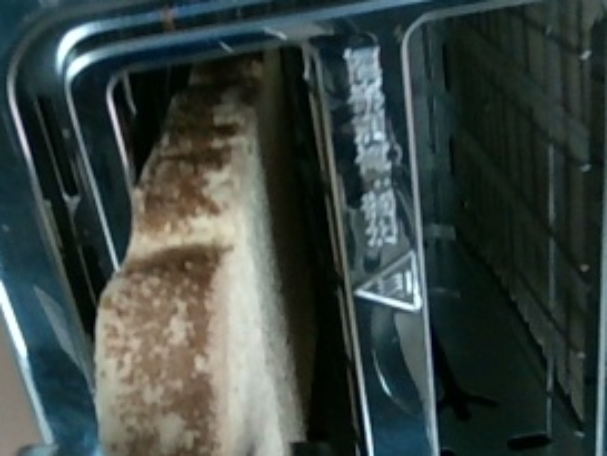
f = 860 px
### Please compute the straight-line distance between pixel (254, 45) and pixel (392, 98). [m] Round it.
~0.03 m

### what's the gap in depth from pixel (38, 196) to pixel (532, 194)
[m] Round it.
~0.06 m

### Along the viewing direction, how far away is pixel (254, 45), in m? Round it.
~0.14 m

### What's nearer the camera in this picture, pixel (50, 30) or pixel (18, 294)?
Pixel (50, 30)

